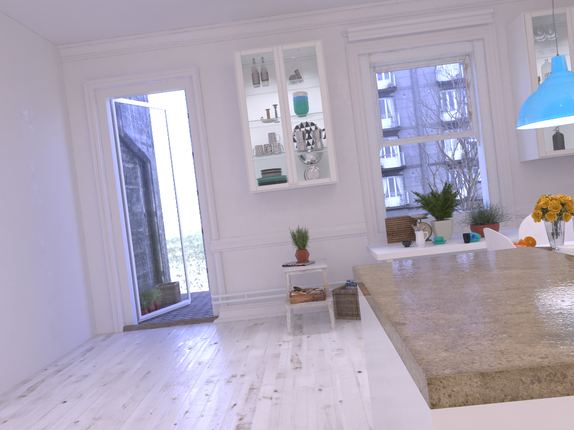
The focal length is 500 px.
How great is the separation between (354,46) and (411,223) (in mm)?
1827

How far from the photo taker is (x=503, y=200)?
192 inches

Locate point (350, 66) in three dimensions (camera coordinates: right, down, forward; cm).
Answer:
(62, -146, 489)

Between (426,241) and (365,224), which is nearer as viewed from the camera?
(426,241)

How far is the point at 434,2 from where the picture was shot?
483 centimetres

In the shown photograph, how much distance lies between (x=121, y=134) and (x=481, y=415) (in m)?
5.21

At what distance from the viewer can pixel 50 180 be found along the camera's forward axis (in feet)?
14.8

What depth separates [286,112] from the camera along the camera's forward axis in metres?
4.54

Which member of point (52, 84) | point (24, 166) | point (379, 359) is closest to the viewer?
point (379, 359)

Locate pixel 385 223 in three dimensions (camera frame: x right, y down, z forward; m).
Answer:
(0.92, 0.08, 4.61)

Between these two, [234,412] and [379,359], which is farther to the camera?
[234,412]

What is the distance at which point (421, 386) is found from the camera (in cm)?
74

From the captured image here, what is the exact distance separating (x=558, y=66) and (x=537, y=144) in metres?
1.53

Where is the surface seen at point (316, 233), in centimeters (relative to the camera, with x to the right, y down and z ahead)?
(30, 18, 494)

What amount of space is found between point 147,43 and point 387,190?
4.65 metres

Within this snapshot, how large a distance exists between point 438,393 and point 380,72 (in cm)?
471

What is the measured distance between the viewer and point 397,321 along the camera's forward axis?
100 cm

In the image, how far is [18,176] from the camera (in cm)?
403

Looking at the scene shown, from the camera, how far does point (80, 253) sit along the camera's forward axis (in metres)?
4.95

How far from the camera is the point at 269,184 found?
4.57m

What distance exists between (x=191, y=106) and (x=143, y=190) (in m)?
1.17

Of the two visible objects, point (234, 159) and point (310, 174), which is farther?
point (234, 159)

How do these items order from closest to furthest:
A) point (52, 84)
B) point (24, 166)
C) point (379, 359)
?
1. point (379, 359)
2. point (24, 166)
3. point (52, 84)
